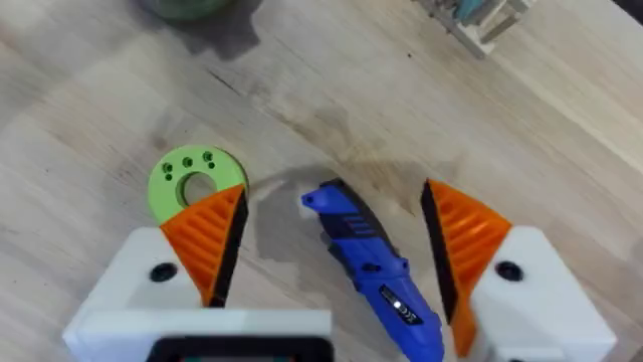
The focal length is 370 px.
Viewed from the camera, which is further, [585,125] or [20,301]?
[585,125]

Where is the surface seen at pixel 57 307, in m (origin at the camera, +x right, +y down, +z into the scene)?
(-0.257, 0.126, 0.351)

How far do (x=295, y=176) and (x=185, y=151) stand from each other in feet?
0.353

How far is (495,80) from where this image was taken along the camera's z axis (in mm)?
393

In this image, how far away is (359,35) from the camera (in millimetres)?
380

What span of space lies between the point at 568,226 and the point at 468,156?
0.137 meters

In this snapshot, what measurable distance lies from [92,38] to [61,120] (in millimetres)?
84

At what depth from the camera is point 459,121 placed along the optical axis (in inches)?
15.32

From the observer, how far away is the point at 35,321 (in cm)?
35.0

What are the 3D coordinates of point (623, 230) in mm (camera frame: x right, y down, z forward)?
(330, 62, 407)

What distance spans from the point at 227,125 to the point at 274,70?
0.072m

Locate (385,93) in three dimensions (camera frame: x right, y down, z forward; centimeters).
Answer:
(6.1, -8.6, 38.2)

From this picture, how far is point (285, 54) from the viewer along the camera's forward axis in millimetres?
372

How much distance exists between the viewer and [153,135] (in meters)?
0.360

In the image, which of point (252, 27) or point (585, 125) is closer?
point (252, 27)

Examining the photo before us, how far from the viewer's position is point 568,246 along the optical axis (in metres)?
0.401

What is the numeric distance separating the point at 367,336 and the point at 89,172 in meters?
0.319

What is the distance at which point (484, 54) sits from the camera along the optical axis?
0.378 metres

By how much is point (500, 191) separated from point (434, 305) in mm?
140

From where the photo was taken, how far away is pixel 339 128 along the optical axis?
0.377 m

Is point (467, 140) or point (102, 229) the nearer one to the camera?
point (102, 229)
